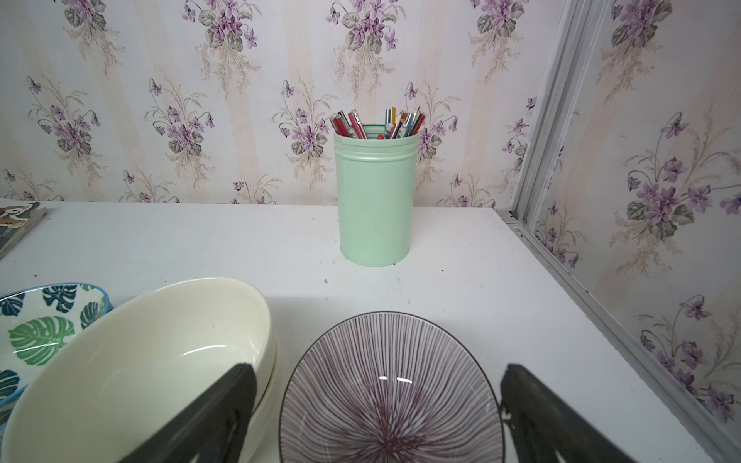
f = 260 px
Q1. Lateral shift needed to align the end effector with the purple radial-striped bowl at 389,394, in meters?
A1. Right 0.011 m

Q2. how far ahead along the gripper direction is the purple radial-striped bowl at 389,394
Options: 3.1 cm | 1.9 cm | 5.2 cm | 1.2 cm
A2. 5.2 cm

